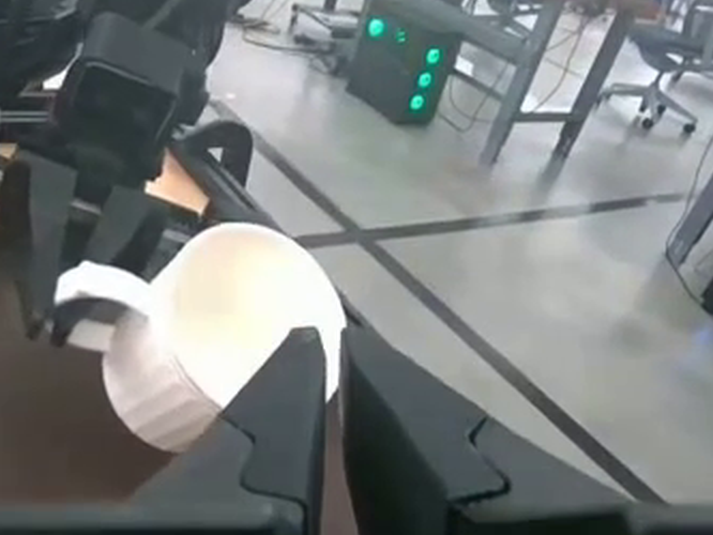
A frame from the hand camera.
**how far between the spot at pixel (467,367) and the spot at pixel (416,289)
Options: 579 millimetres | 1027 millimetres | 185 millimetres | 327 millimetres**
327 millimetres

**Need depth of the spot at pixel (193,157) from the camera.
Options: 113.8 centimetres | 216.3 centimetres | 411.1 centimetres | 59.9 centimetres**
59.9 centimetres

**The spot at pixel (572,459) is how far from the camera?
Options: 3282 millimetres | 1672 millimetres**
1672 millimetres

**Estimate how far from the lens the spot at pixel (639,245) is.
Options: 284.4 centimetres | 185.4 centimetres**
284.4 centimetres

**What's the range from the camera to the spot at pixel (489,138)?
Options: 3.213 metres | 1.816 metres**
3.213 metres

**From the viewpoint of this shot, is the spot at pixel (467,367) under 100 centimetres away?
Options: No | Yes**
No

